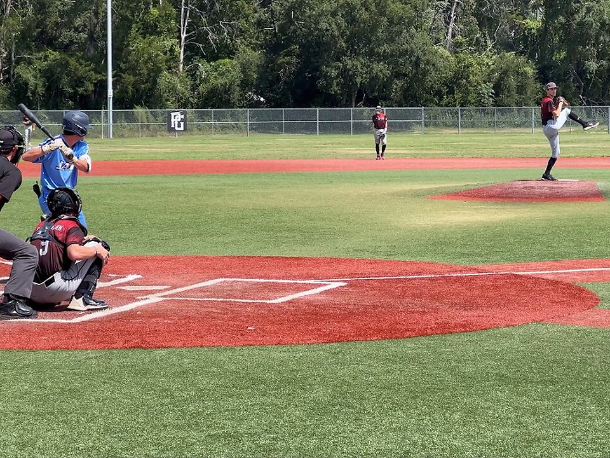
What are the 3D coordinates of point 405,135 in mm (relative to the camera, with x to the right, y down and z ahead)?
(6082, -5623, 67011)

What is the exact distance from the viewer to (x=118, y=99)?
241 ft

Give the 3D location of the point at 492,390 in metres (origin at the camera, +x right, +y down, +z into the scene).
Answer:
(1.16, 1.00, 6.86)

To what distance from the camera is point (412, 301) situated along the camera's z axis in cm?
1048

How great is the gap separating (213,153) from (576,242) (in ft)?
103

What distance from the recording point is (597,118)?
70009 mm

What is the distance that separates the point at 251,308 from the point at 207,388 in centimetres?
304

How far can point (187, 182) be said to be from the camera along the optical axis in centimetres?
2812

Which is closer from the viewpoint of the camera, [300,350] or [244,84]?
[300,350]

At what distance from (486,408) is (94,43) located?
71.3 m

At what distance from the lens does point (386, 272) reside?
12552mm

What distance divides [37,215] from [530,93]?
6402cm

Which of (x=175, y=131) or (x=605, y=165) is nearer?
(x=605, y=165)

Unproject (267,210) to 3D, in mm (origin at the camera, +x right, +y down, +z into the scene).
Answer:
(-689, -347, 20490)

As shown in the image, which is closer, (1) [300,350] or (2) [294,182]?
(1) [300,350]

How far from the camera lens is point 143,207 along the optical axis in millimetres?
21036

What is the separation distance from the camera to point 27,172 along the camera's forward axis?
32343 mm

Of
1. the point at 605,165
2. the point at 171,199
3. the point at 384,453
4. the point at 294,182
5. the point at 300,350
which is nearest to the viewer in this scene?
the point at 384,453

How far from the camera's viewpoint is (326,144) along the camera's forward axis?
54.7 metres

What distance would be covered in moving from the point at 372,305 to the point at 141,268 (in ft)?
12.0

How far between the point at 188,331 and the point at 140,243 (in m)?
6.93

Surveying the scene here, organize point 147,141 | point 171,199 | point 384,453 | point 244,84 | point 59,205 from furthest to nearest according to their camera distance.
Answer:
point 244,84, point 147,141, point 171,199, point 59,205, point 384,453

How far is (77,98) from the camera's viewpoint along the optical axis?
74331mm
